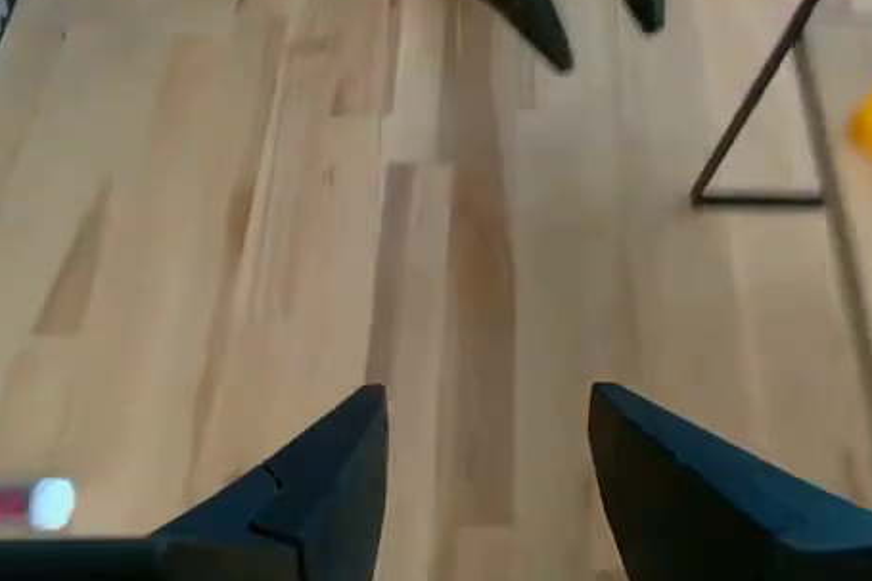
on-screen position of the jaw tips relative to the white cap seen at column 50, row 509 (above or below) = above
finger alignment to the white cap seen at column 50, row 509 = left by 0.22m, down by 0.16m
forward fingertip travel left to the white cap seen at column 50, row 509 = 0.18m
